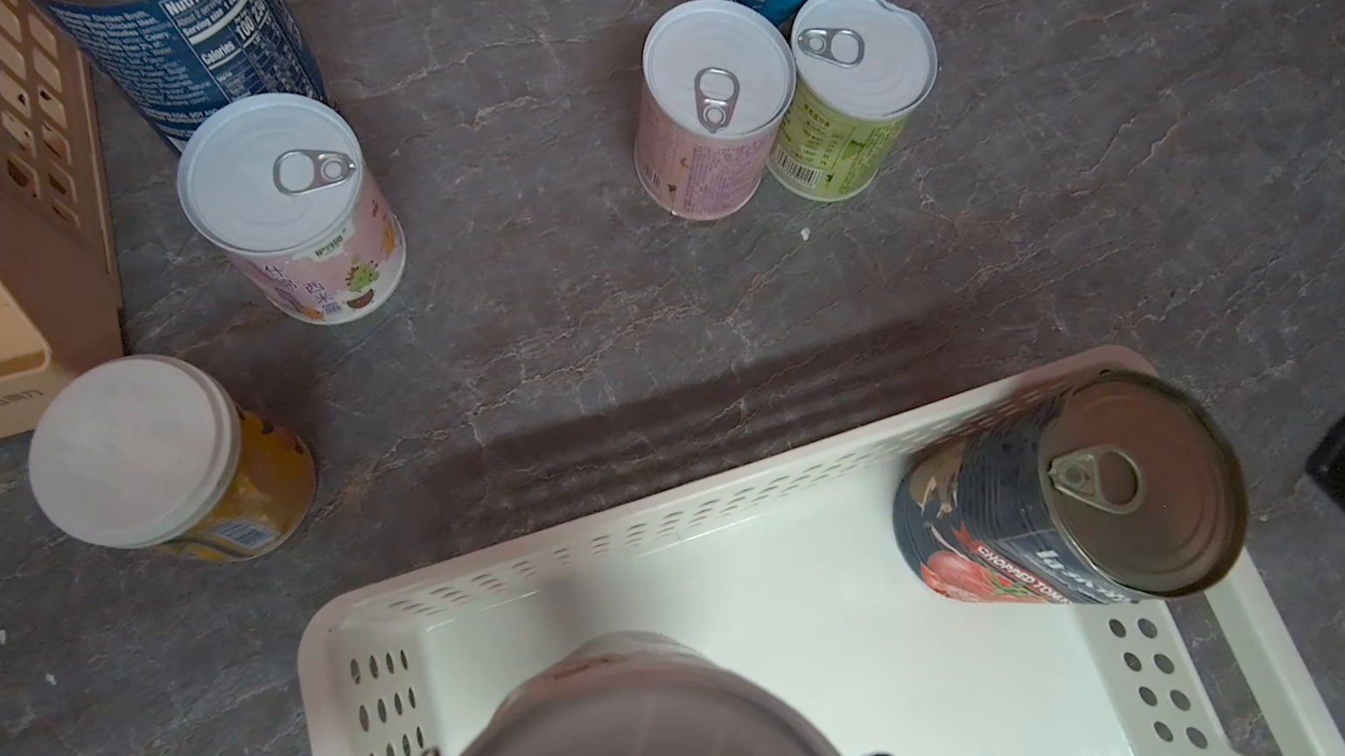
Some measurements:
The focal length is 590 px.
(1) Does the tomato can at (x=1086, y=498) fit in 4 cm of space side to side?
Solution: No
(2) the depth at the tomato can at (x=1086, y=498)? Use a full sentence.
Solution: The tomato can at (x=1086, y=498) lies at roughly 19.8 cm from the camera.
